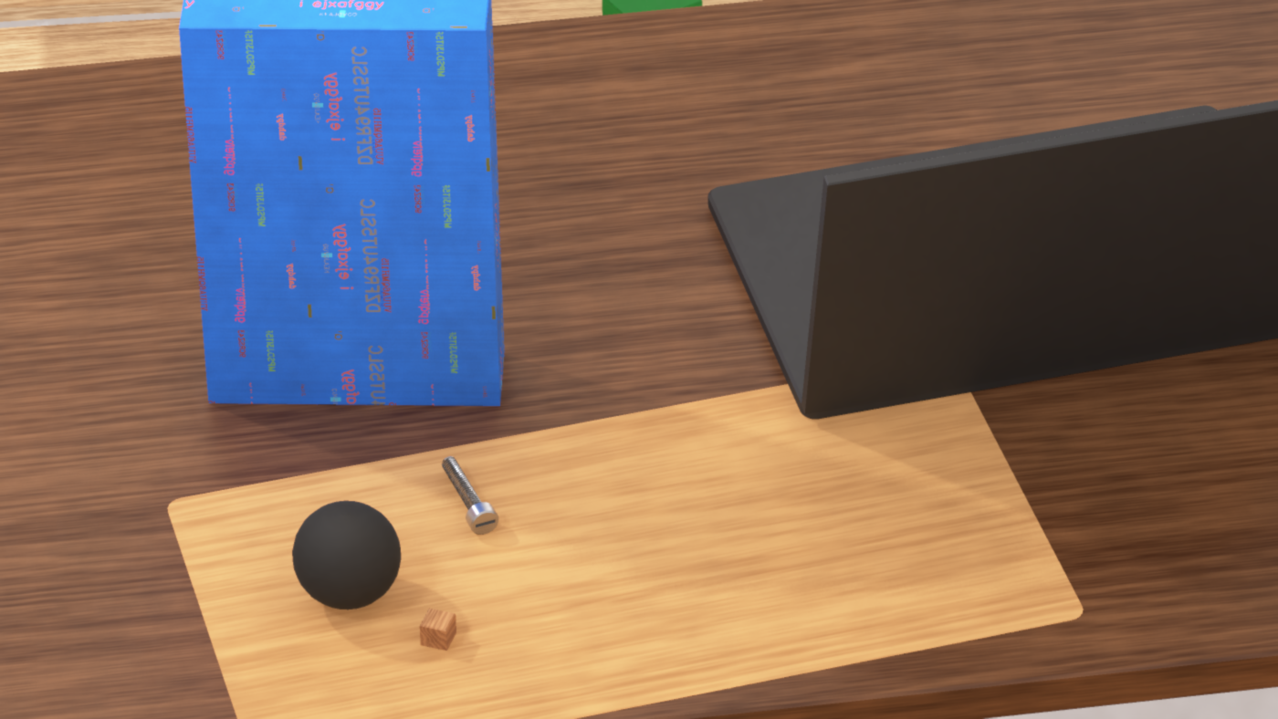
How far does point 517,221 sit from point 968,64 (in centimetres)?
35.5

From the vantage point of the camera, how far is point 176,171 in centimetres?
384.9

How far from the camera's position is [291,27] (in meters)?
3.467

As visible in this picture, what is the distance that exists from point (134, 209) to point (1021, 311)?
2.049ft

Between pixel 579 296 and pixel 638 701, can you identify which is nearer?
pixel 638 701

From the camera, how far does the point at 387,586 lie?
11.394 feet

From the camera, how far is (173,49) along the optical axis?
4983 millimetres

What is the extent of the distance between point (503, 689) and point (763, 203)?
1.631 feet

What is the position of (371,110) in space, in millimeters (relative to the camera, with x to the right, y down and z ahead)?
(-165, -153, 3503)

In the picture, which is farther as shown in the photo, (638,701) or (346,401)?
(346,401)

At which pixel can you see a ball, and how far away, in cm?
(346, 555), 345.0 cm

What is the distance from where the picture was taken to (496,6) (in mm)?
5027

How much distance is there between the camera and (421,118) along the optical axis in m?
3.506

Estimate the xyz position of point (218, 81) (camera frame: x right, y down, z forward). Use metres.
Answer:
(-0.258, -0.171, 3.493)

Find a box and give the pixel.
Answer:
(345, 200)

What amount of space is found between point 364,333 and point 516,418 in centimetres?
11.3

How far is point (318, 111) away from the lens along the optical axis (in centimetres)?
350.5

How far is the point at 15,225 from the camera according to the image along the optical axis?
3805 millimetres
